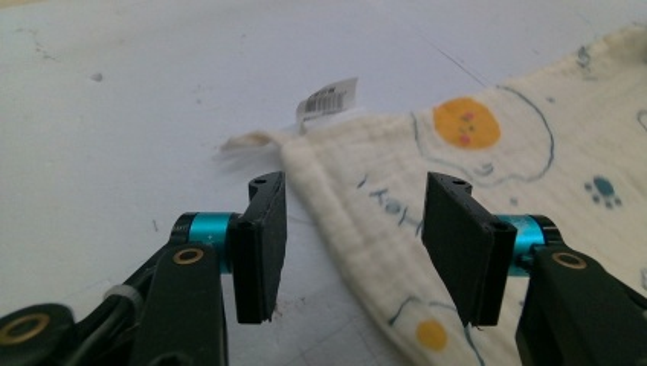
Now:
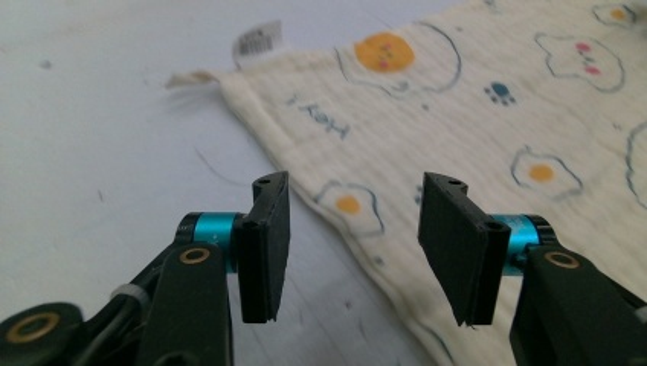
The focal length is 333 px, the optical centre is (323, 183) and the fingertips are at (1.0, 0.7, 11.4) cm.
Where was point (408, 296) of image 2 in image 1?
out of view
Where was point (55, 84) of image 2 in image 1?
[108, 98]
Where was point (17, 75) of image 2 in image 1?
[70, 86]
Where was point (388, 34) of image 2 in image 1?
[469, 100]
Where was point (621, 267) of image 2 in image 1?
out of view
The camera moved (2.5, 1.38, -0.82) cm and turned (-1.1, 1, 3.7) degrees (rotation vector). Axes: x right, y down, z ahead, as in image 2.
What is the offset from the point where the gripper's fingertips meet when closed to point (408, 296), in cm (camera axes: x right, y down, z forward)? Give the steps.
Same point in image 1: out of view, so can't triangulate
Depth: about 12.0 cm
Right of the camera = (x - centre x) * depth / focal length = (408 - 323) * 12.0 / 333 = 3.1 cm
Down from the camera = (y - centre y) * depth / focal length = (296 - 183) * 12.0 / 333 = 4.1 cm
From the fingertips = (right, down, depth) - fingertips = (3.1, 4.1, 12.0) - (1.0, 0.7, 11.4) = (2.1, 3.4, 0.6) cm
Between the fingers? no
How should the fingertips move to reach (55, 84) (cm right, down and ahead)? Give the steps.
Same point in image 1: (108, 98)
Lens distortion: small
Corrected for the turn = (108, 98) rotated by (1.1, -1, -3.7) degrees = (93, 105)
Parallax in x = 93 - 55 = 38 px
Pixels from centre = 93 - 323 = -230 px
Depth = (focal length * move right - pixels from centre * move ahead) / parallax = (333 * 2.5 - (-230) * (-0.82)) / 38 = (832.5 - 188.6) / 38 = 643.9 / 38 = 16.9 cm
Right of the camera: about -13.8 cm
Down from the camera: about -5.1 cm
From the fingertips = (right, down, depth) - fingertips = (-13.8, -5.1, 16.9) - (1.0, 0.7, 11.4) = (-14.8, -5.8, 5.5) cm
Between the fingers? no
